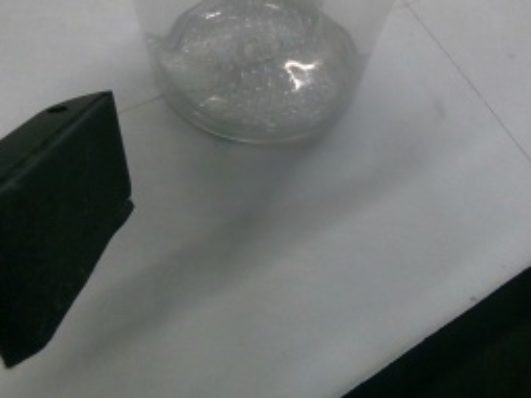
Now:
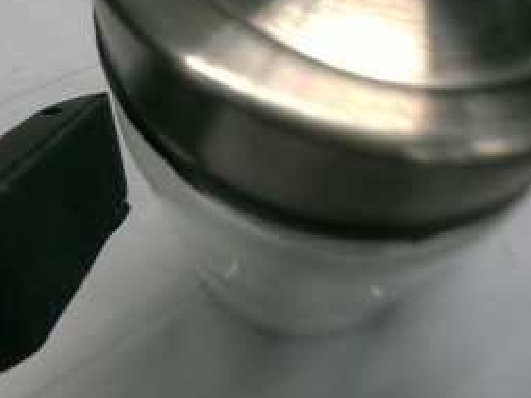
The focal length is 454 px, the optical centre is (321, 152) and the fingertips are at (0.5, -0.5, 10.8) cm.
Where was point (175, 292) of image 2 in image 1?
[136, 97]
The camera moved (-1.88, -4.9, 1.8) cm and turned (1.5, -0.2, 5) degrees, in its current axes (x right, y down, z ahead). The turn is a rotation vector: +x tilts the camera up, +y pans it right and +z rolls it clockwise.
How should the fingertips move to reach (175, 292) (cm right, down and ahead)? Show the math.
Match in image 1: (136, 97)
Lens distortion: small
Corrected for the turn = (136, 97) rotated by (-1.5, 0.2, -5) degrees = (135, 125)
Shift in y = 125 - 292 = -167 px
Pixels from centre = 125 - 152 = -27 px
Depth = (focal length * move down - pixels from centre * move ahead) / shift = (454 * (-4.9) - (-27) * 1.8) / (-167) = (-2224.6 - (-48.6)) / (-167) = -2176 / (-167) = 13.0 cm
Right of the camera = (x - centre x) * depth / focal length = (175 - 321) * 13.0 / 454 = -4.2 cm
Down from the camera = (y - centre y) * depth / focal length = (292 - 152) * 13.0 / 454 = 4.0 cm
From the fingertips = (right, down, depth) - fingertips = (-4.2, 4.0, 13.0) - (0.5, -0.5, 10.8) = (-4.7, 4.5, 2.2) cm
Between the fingers? no
